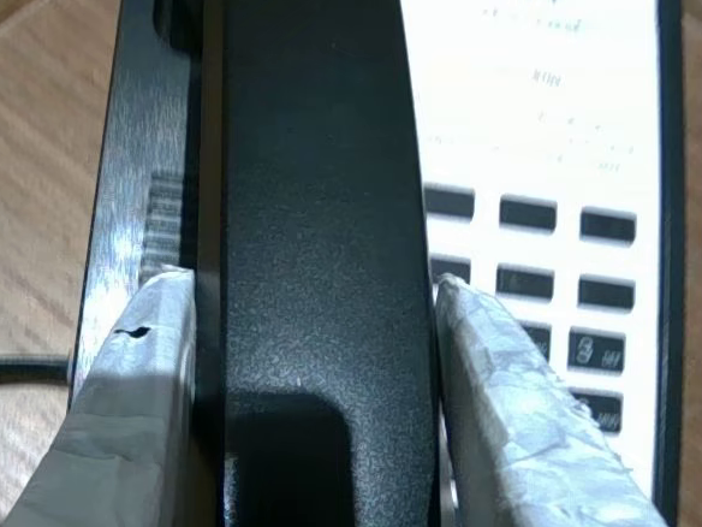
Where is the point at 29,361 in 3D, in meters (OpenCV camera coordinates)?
(-0.085, 0.026, 0.197)

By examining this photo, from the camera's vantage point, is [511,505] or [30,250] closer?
[511,505]

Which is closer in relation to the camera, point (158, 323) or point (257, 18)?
point (158, 323)

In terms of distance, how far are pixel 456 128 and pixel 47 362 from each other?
122 mm

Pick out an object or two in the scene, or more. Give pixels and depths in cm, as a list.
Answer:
- phone handset [310, 255]: 10.7 cm

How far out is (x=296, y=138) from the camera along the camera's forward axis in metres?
0.115

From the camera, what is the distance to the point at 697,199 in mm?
290

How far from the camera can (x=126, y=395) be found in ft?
0.282

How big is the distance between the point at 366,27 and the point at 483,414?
0.222 ft

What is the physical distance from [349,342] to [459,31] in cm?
13.3

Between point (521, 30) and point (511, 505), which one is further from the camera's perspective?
point (521, 30)

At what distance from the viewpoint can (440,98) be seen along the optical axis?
0.674 feet

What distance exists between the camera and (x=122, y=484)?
7.4cm

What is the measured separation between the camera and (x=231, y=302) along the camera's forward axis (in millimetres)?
100

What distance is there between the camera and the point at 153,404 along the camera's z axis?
0.278 feet

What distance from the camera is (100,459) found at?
0.077 m

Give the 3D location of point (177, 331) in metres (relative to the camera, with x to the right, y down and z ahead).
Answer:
(-0.022, 0.009, 0.097)

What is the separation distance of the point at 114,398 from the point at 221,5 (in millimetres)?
69
